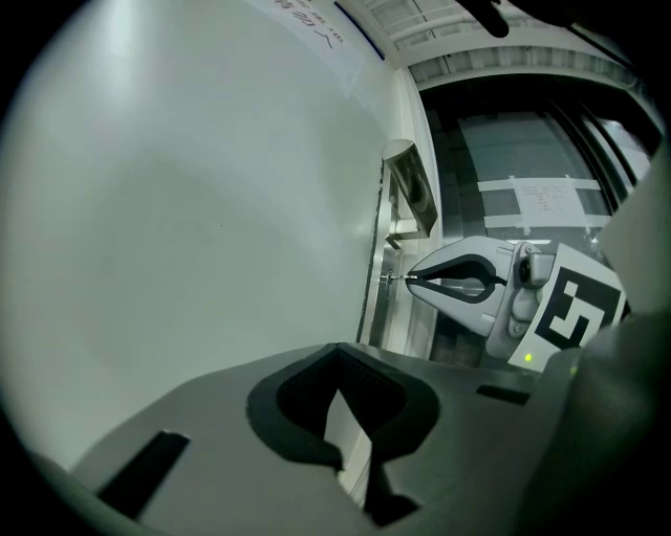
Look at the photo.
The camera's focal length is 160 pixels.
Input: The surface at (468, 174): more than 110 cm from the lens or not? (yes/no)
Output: No.
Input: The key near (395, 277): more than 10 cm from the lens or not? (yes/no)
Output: Yes.
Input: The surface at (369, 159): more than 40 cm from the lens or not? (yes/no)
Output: No.
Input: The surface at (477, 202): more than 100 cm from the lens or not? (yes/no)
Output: No.
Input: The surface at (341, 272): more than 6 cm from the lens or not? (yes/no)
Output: Yes.
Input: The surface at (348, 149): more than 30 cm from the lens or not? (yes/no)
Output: No.
